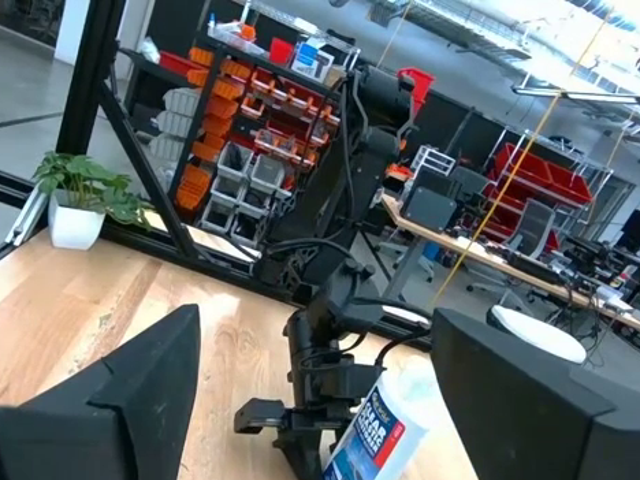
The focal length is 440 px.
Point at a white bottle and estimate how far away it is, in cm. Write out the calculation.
Position in the image: (401, 409)
Edges: (357, 414), (415, 452)
Size in pixels = sqrt((415 - 357)^2 + (452 - 414)^2) = 69 px
True size: about 5.9 cm
Distance = focal length * true size / size in pixels = 440 * 5.9 / 69 = 37.6 cm
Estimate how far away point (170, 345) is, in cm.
8.1
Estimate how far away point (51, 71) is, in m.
5.063
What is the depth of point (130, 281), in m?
0.647
